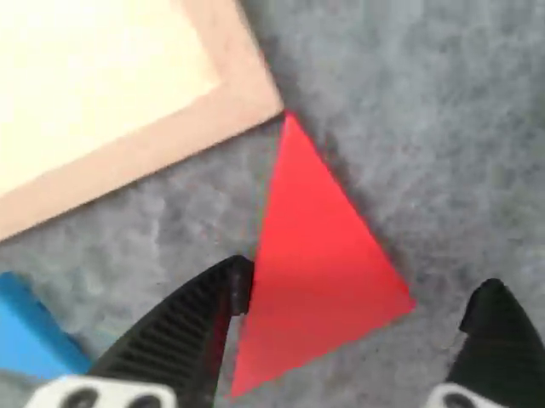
> distance camera the red triangle @ <319, 264>
In cm, please.
roughly 10.6 cm
> distance camera point <345, 242>
In cm, please.
roughly 10.3 cm
> distance camera point <26, 346>
In cm, please.
roughly 12.0 cm
> distance camera point <450, 343>
In cm, please.
roughly 12.5 cm
